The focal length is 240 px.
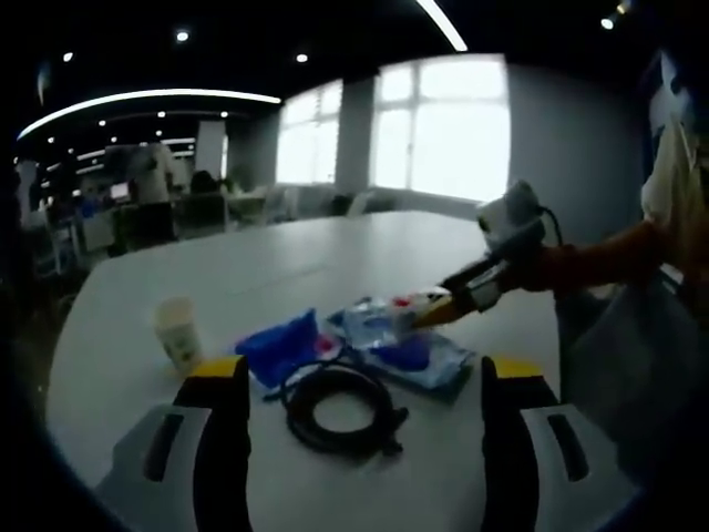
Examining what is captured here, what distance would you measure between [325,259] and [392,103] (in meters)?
2.690

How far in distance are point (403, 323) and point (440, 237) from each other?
2.912 ft

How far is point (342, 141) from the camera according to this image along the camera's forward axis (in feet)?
9.969

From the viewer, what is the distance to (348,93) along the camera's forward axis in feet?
9.092

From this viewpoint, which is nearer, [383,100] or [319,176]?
[383,100]

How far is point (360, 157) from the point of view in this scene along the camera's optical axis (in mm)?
2923

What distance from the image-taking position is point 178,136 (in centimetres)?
372.4

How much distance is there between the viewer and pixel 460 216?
229.7cm

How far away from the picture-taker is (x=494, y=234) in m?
0.232

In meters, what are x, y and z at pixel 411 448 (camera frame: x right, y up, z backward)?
(0.045, -0.176, -0.165)

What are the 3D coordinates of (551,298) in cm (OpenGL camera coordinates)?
(49.9, -10.3, -47.5)

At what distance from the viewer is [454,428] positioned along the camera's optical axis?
7.24 inches

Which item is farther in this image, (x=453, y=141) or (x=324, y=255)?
(x=453, y=141)

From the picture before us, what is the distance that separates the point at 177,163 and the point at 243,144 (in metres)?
1.762

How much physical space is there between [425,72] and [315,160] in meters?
2.202

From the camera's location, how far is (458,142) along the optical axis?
210.8 cm

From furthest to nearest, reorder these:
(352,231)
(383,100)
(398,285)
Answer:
(383,100) → (352,231) → (398,285)
